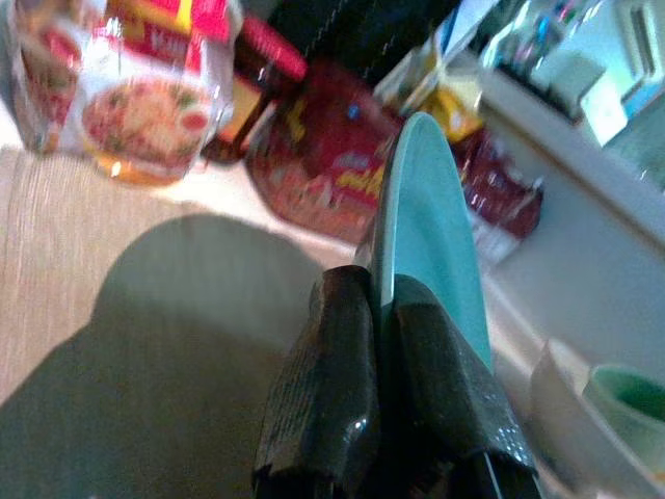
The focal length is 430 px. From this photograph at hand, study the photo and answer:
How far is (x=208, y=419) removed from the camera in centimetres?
17.5

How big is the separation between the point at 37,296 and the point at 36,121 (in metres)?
0.10

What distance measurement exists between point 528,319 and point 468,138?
238 mm

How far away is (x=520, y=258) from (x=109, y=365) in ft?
1.61

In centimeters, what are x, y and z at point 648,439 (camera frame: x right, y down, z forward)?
(23.9, 14.6, 32.2)

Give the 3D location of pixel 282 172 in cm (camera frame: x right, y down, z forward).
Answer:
(-4.3, -6.1, 33.9)

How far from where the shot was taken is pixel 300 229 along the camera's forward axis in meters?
0.35

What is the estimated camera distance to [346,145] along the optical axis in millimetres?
322

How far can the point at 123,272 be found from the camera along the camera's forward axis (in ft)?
0.65

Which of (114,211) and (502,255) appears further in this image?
(502,255)

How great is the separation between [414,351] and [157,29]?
0.22 m

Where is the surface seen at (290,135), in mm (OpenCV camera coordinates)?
(-36, -88, 333)

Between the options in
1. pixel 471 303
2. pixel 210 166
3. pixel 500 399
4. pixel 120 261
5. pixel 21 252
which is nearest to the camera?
pixel 500 399

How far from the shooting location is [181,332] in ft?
0.64

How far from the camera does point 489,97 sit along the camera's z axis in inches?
22.55

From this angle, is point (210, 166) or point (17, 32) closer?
point (17, 32)

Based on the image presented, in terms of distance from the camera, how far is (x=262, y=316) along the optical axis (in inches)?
9.61

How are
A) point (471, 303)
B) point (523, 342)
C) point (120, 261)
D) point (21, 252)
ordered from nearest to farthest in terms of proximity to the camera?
point (21, 252) < point (120, 261) < point (471, 303) < point (523, 342)

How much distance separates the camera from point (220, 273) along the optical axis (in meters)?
0.24

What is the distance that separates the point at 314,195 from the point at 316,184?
0.036 ft

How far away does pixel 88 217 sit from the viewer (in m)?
0.20

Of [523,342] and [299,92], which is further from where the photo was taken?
[523,342]

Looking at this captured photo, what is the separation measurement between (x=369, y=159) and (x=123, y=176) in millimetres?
180
